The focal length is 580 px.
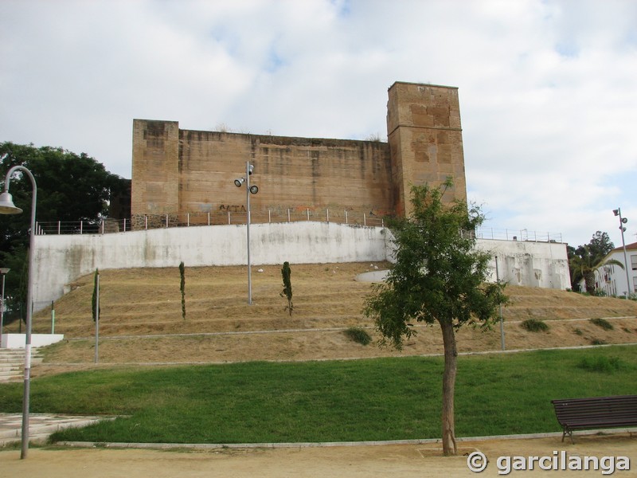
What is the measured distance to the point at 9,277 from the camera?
3008cm

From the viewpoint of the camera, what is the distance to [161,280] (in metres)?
27.7

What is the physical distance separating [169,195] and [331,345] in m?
20.1

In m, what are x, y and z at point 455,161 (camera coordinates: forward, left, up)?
(39.97, -9.52, 5.38)

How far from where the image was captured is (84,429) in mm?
10156

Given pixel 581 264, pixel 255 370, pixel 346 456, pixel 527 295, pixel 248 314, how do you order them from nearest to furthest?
pixel 346 456 < pixel 255 370 < pixel 248 314 < pixel 527 295 < pixel 581 264

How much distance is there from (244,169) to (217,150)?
6.77 ft

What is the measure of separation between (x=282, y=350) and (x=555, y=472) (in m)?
10.7

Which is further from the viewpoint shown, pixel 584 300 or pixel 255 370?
pixel 584 300

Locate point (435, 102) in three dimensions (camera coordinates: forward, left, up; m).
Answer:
(40.41, -8.18, 9.57)

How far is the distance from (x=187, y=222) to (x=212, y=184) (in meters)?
3.26

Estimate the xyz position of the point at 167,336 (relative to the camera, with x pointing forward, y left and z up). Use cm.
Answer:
(1888, 494, -319)

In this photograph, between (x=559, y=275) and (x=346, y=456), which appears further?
(x=559, y=275)

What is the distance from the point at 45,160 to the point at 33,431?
30.0 metres

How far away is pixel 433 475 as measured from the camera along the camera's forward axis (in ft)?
23.8

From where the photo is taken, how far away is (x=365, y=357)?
1683 cm

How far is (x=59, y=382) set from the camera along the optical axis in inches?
546

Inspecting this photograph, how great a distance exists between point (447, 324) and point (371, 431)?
2.38m

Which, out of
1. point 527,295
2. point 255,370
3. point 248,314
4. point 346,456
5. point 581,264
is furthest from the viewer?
point 581,264

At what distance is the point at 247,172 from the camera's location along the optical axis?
935 inches

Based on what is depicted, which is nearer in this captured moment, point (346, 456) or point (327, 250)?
point (346, 456)

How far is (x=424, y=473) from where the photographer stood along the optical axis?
7.36m

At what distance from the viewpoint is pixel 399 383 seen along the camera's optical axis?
12.8 meters
